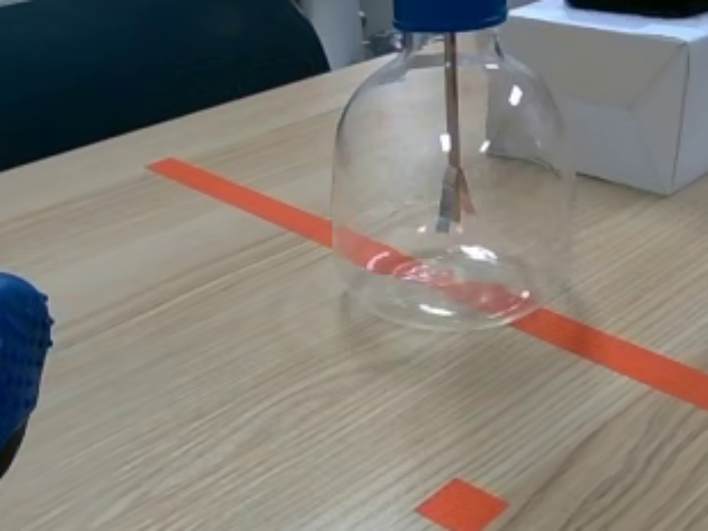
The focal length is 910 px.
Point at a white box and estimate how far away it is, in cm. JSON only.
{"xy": [663, 99], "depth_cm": 42.4}
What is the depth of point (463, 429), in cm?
29.3
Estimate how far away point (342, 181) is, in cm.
33.7
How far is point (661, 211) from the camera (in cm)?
43.0
